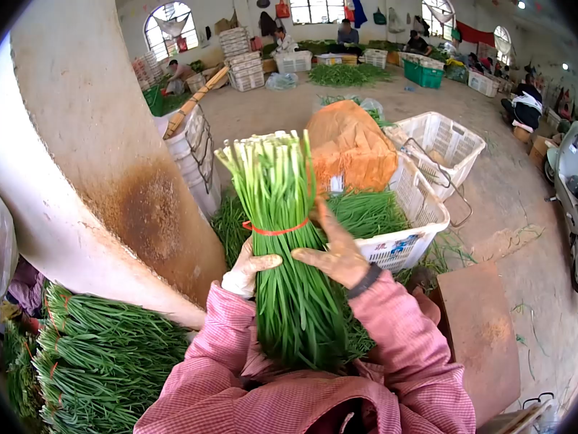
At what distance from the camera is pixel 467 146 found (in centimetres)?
110.2

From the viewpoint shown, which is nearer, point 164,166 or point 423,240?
point 164,166

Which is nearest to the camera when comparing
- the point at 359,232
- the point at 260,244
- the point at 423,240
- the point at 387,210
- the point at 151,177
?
the point at 260,244

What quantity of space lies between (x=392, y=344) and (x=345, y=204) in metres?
0.814

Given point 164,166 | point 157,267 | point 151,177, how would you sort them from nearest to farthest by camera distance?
1. point 157,267
2. point 151,177
3. point 164,166

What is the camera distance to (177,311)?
613 mm

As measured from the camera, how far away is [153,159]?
50.8 cm

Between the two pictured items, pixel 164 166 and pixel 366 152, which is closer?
pixel 164 166

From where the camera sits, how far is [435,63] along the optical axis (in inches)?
83.95

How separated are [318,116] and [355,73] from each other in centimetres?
217.3

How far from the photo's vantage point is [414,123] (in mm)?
1174

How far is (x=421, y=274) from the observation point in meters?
0.871

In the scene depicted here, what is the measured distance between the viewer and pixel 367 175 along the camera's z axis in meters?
0.975

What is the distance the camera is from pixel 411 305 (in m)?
0.265

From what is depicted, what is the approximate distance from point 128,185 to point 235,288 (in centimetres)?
32.7

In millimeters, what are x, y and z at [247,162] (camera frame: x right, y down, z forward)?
(-51, -68, 268)

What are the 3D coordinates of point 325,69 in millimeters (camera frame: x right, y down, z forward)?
(522, -2158, 2690)

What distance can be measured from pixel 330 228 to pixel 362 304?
11.8 cm

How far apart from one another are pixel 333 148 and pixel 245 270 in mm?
799

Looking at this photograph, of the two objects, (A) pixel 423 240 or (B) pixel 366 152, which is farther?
(B) pixel 366 152

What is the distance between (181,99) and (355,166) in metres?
3.874

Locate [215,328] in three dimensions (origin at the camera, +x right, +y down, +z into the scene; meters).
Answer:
(-0.124, 0.187, 0.326)

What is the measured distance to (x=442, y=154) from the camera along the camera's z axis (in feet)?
4.500
